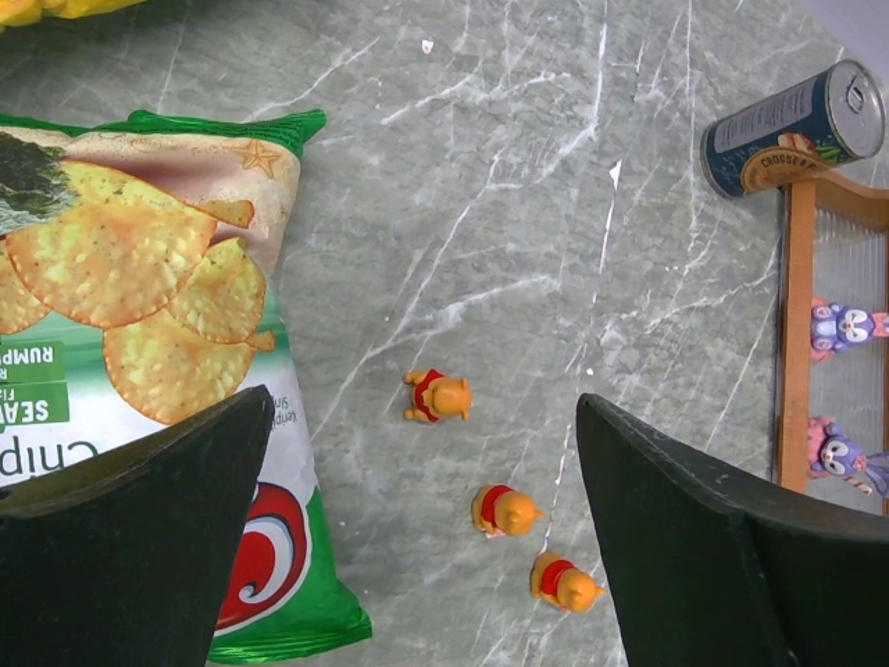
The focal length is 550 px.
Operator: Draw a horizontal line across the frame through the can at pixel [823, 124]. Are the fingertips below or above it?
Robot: The fingertips appear below the can at pixel [823, 124] in the frame.
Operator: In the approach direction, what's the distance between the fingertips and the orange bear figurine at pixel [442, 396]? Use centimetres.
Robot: About 8.8 cm.
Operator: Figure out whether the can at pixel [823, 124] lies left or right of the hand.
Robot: Right.
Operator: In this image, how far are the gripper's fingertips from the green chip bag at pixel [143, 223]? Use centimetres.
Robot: 13.9 cm, roughly.
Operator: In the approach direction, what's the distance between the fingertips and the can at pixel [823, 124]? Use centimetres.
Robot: 29.0 cm.
